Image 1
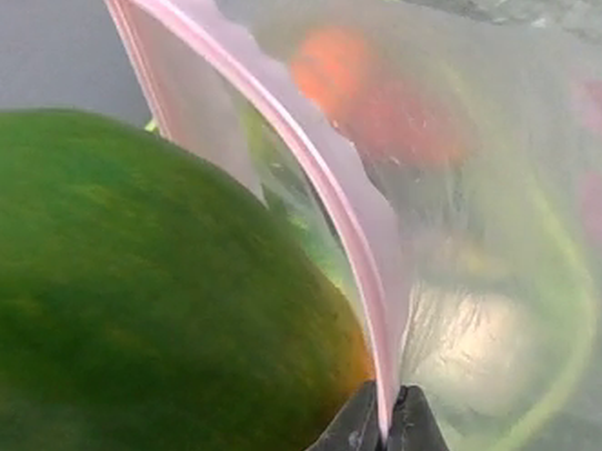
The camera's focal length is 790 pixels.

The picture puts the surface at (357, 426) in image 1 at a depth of 113 mm.
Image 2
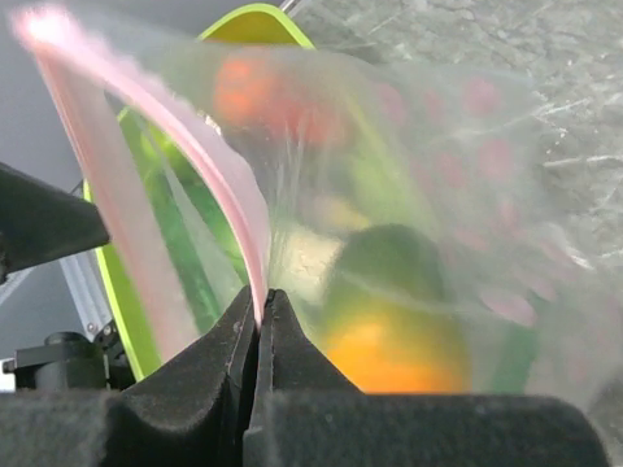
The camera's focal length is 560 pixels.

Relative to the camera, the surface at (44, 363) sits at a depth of 440 mm.
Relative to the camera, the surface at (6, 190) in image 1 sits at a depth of 122 mm.
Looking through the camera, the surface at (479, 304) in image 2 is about 416 mm away.
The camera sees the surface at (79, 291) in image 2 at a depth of 649 mm.
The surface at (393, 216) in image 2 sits 442 mm from the camera.
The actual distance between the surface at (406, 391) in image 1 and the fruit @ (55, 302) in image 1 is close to 56 mm.
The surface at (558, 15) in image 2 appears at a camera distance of 459 mm.
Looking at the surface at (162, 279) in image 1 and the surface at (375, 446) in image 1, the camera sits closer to the surface at (375, 446) in image 1.
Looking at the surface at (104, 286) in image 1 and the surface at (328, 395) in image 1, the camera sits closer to the surface at (104, 286) in image 1.
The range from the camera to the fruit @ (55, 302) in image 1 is 121 mm.
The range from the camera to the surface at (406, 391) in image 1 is 130 mm.
